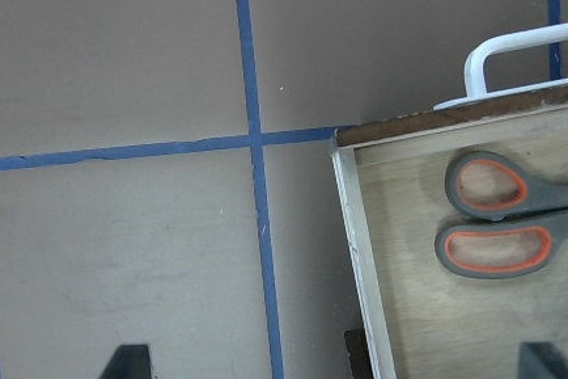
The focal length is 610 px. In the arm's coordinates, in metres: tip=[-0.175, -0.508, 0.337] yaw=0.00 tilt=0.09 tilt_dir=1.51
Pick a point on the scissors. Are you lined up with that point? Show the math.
Scissors: pixel (532, 214)
Going straight down, the gripper lands at: (312, 198)
Offset right in the image ~ 0.131 m
Offset up in the image ~ 0.003 m
Image right, in the arm's axes = (cos(yaw), sin(yaw)) = (cos(0.00), sin(0.00)) = (1.000, 0.000)
Image up, in the arm's axes = (-sin(yaw), cos(yaw)) = (0.000, 1.000)
Move = offset right * image right + offset up * image up = 0.131 * (1.000, 0.000) + 0.003 * (0.000, 1.000) = (0.131, 0.003) m
Goal = tip + move = (-0.175, -0.508) + (0.131, 0.003) = (-0.044, -0.505) m
Length of the move = sqrt(0.131**2 + 0.003**2) = 0.131 m
Lined up (within 0.02 m)? 0.131 >= 0.02, so no
